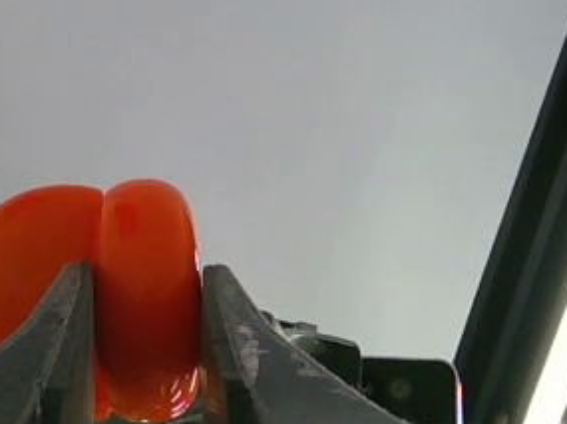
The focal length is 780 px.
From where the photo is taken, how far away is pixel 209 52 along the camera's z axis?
0.824m

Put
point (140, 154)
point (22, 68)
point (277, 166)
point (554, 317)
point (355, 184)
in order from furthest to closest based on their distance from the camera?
1. point (554, 317)
2. point (355, 184)
3. point (277, 166)
4. point (140, 154)
5. point (22, 68)

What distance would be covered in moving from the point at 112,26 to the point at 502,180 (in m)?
0.575

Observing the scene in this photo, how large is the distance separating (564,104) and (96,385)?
253.3cm

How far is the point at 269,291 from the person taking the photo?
3.196 feet

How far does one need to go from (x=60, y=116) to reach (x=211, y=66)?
172 mm

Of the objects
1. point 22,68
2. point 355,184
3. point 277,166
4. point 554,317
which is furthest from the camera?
point 554,317

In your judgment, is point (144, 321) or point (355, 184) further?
point (355, 184)

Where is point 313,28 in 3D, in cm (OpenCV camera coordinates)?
(3.2, -20.4, 87.2)

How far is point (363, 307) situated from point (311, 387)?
0.971 m

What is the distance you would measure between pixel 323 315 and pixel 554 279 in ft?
5.579

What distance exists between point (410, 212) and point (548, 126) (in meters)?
1.656

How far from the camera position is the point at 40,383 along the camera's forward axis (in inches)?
3.43

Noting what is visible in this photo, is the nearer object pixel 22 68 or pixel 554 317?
pixel 22 68

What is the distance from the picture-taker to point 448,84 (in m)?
0.985

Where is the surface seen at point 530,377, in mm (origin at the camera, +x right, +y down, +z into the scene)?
(749, 507, 2564)

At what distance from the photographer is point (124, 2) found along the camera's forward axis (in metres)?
0.762

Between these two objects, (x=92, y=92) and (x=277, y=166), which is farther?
(x=277, y=166)

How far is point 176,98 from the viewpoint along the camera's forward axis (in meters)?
0.825

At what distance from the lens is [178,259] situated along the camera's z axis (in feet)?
0.464

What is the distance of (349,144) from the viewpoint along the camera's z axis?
37.36 inches

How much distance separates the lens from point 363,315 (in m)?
1.055

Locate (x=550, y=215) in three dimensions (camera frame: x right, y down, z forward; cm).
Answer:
(78.4, 0.8, 246.7)
